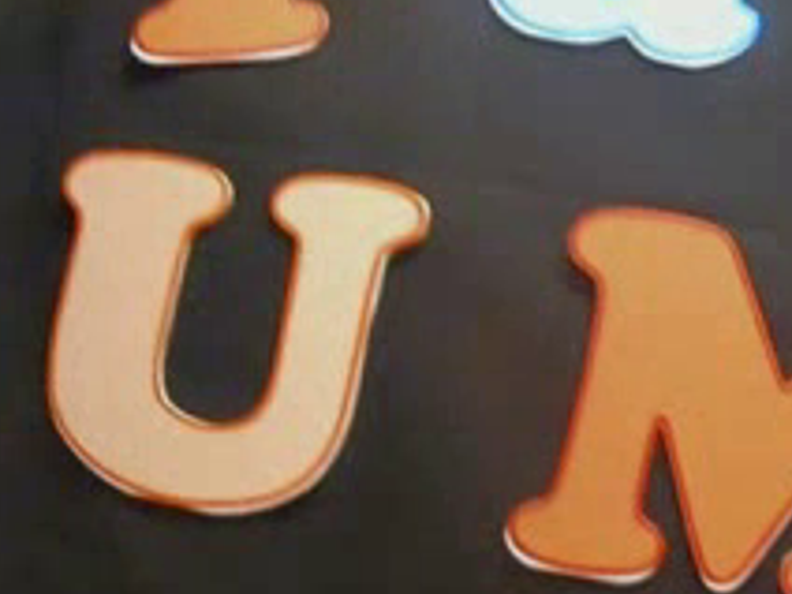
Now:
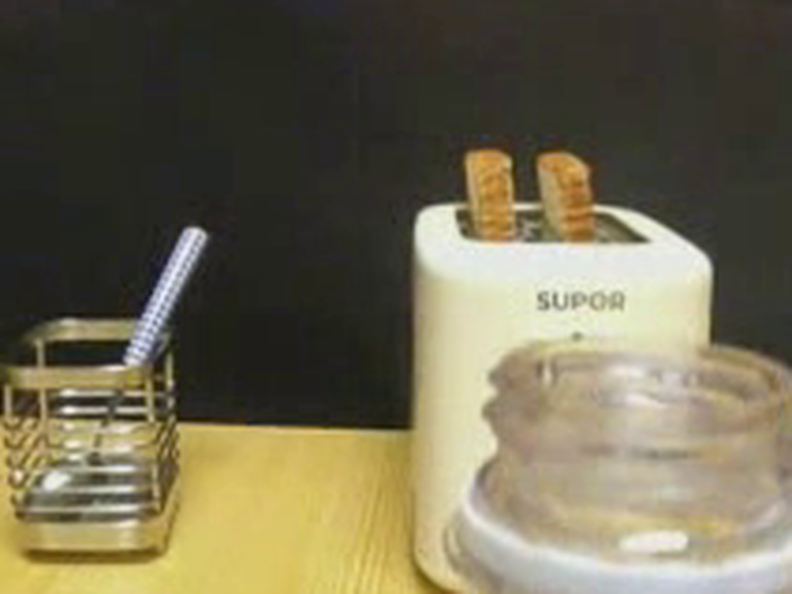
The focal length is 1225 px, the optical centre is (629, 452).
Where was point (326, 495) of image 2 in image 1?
out of view
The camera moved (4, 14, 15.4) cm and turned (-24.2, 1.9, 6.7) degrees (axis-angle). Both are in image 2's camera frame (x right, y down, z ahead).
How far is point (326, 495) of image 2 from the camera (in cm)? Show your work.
In image 1: out of view, so can't triangulate
Estimated depth ≈ 58.0 cm
